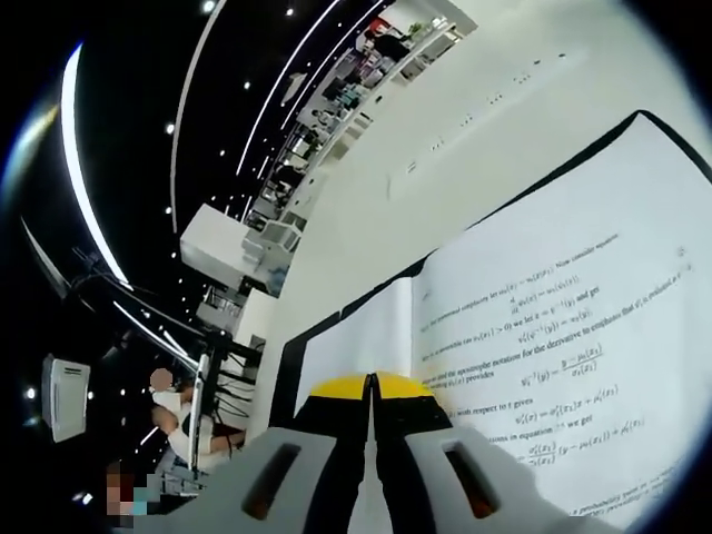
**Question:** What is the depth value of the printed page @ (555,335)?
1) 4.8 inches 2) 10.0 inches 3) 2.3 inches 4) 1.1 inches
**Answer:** 3

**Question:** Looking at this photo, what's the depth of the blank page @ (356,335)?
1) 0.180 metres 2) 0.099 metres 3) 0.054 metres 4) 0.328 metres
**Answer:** 1

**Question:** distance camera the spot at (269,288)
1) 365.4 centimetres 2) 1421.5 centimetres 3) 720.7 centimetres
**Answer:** 1

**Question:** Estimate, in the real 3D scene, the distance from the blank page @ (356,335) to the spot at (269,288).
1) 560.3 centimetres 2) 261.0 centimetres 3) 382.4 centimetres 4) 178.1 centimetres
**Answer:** 3

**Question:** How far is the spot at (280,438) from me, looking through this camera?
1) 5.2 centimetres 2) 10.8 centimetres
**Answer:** 1

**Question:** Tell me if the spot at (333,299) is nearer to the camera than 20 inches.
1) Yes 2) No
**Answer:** 1

